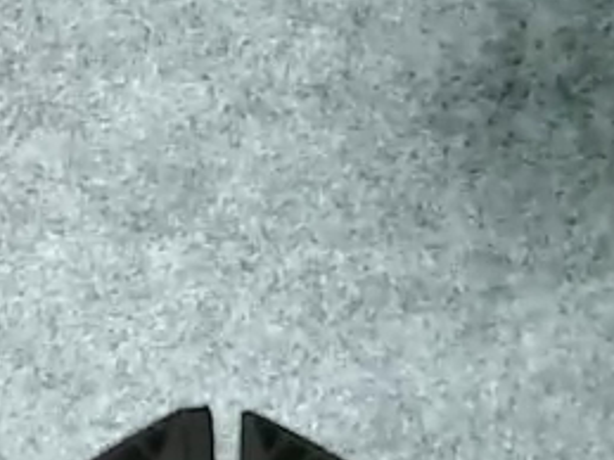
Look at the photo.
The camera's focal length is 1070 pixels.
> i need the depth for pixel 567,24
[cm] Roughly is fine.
19cm
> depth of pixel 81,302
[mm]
205mm
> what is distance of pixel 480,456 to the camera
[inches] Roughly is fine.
8in
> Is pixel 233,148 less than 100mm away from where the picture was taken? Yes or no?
No
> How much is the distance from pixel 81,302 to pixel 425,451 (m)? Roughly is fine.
0.07m
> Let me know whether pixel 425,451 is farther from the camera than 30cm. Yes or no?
No
